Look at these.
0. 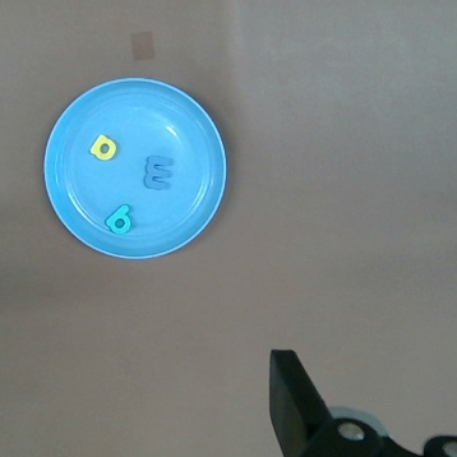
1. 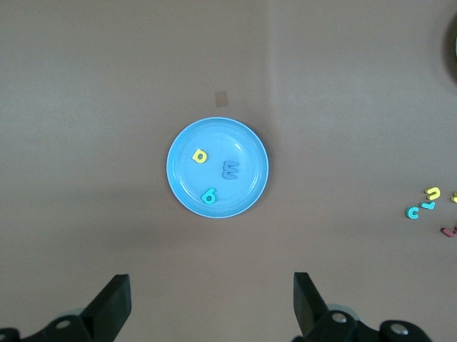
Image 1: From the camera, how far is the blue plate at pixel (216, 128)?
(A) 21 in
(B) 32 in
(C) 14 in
A
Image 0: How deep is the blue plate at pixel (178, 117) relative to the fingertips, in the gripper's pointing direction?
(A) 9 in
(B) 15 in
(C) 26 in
B
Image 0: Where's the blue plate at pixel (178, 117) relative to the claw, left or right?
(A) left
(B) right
B
